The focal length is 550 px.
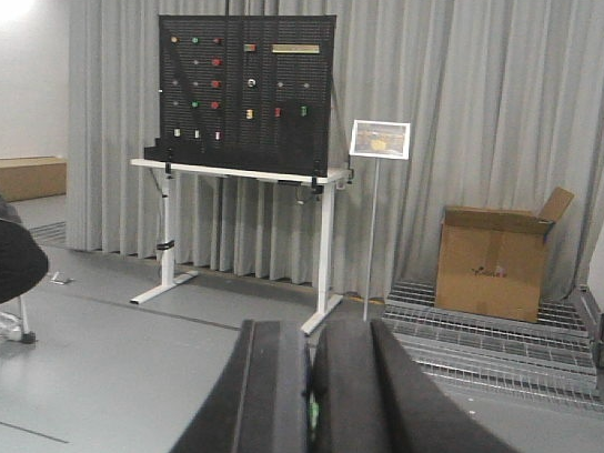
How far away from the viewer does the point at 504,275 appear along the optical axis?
2.652 metres

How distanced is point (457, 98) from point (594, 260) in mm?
1192

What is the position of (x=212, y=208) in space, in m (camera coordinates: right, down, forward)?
(-0.614, -0.126, 3.774)

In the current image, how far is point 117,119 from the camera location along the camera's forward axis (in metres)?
3.932

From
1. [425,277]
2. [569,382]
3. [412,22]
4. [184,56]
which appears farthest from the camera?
[425,277]

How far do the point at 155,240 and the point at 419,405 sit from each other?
160.15 inches

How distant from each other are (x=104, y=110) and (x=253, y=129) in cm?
165.4

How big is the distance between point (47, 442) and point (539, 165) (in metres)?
2.679

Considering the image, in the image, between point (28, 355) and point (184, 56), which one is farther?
point (184, 56)

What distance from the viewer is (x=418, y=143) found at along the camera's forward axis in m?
3.208

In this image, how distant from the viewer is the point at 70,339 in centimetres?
269.1

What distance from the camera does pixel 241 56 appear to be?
2781 millimetres

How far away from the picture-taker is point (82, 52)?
3.939 metres

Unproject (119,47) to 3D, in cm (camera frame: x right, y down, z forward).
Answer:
(-127.1, -125.1, 384.8)

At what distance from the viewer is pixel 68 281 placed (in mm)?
3539

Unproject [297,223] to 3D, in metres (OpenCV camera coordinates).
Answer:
(-0.034, -0.018, 3.536)

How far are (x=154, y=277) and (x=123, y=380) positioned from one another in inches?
56.31

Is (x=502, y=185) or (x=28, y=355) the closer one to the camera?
(x=28, y=355)

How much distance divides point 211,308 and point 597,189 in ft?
7.279

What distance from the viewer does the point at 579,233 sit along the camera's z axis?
9.834 ft

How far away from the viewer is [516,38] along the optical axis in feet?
9.701

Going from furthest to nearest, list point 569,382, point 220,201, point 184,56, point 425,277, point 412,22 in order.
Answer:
point 220,201 → point 425,277 → point 412,22 → point 184,56 → point 569,382
